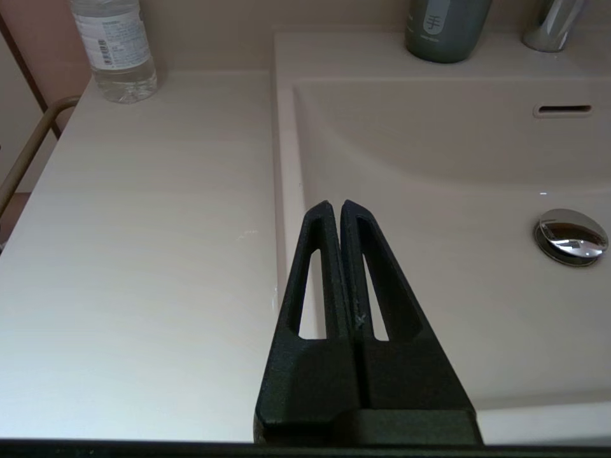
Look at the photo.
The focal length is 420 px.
What is the depth value of the spot at pixel (498, 35)? (in centimetres) A rough figure will do. Spell it out.
forty-nine centimetres
What's the distance between the spot at pixel (47, 155) and the spot at pixel (125, 19)? (in centimetres) A rough figure will do. Spell it out.
twenty-two centimetres
In this picture, how far from the camera is the spot at pixel (140, 345)? (in centimetres) A rough figure will do. Spell it out.
twenty-nine centimetres
Please tell me the depth of the spot at pixel (47, 155) as seen from the camera. (in centimetres) A rough figure will do. Spell it out.
fifty-two centimetres
Where along the depth axis is the spot at pixel (125, 19), counting from the camera? (in centimetres) A rough figure will do. Spell it out.
forty-one centimetres
